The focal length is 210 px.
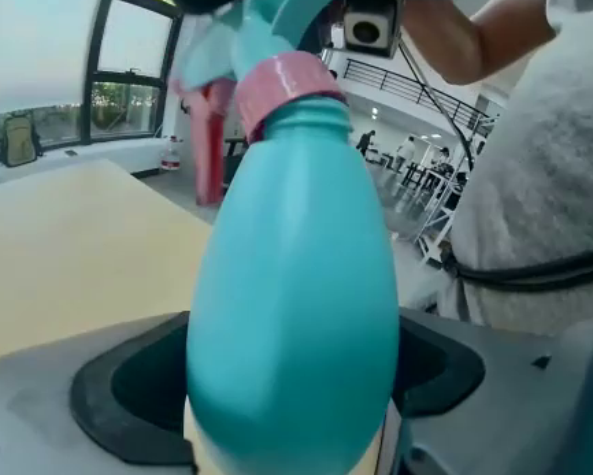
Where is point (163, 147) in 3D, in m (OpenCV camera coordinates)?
(-1.607, -1.068, 2.058)

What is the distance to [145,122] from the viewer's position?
197.8 cm

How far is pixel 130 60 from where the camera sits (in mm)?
1310

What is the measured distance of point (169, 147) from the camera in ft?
6.567

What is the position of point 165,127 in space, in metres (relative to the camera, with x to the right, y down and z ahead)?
(-1.692, -1.383, 2.125)

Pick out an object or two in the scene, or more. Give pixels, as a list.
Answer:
- teal teardrop-shaped plastic spray bottle (292,274)

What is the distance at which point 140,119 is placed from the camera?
1.885 meters

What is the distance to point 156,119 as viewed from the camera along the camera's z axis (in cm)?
206.0

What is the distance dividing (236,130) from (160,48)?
142.9 cm

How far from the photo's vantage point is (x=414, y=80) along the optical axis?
19.913 ft

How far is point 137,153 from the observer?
1827mm

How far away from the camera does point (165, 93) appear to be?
1.916 m
